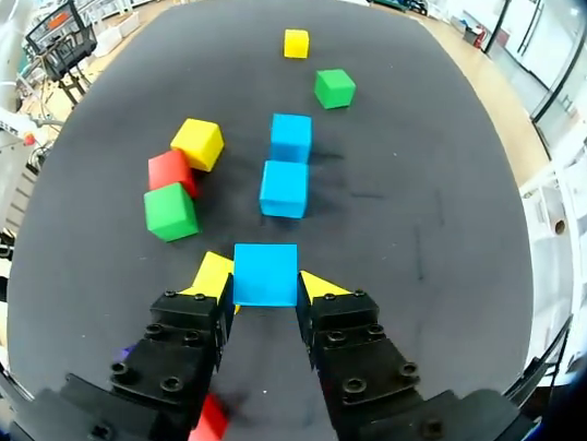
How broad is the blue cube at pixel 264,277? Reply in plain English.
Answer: The blue cube at pixel 264,277 measures 2.9 centimeters across.
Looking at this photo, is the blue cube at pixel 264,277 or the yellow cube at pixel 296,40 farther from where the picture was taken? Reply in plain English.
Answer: Of the blue cube at pixel 264,277 and the yellow cube at pixel 296,40, the camera is farther from the yellow cube.
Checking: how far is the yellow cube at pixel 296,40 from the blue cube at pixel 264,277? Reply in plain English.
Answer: The blue cube at pixel 264,277 lies at a distance from the yellow cube at pixel 296,40 of about 27.8 centimeters.
